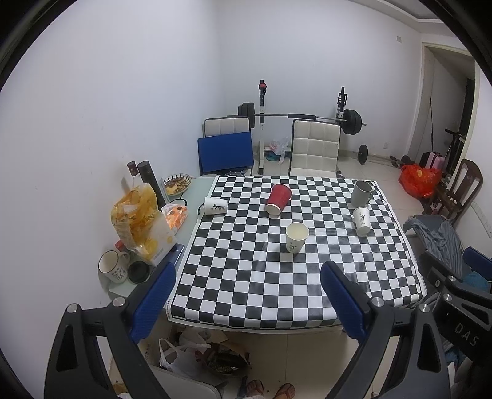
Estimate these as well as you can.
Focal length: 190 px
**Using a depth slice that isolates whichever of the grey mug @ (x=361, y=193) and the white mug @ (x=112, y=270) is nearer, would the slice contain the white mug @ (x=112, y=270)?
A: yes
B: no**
A

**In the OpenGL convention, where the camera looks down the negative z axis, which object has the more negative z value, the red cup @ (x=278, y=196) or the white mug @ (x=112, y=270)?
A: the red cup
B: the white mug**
A

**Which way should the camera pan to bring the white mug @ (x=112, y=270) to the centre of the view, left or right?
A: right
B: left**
B

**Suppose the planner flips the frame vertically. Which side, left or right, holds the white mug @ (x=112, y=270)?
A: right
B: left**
B

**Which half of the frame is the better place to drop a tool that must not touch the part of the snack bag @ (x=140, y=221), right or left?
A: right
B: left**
A

